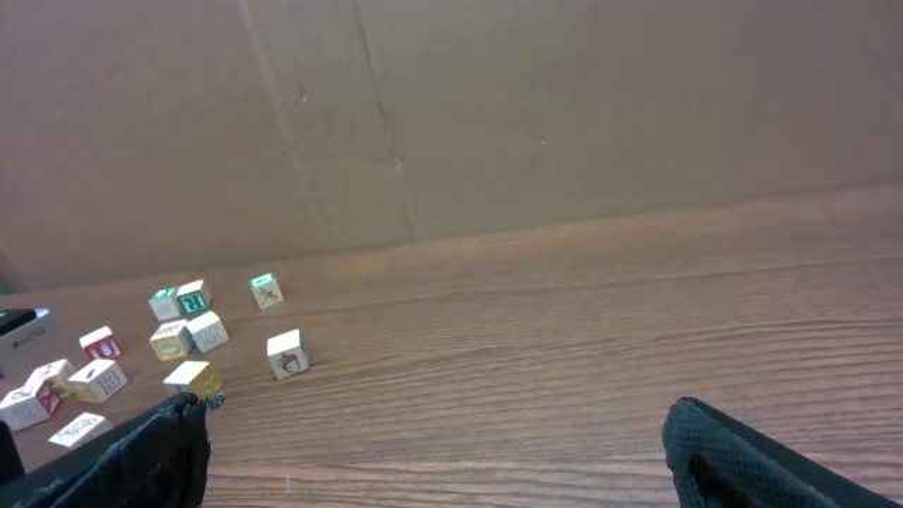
Input: Width across the cube @ (x=287, y=350), please. Measure in inches.
Output: 1.4 inches.
Input: I'd like the distance from the camera to the cube @ (x=287, y=350). Measure in inches.
Output: 16.4 inches.
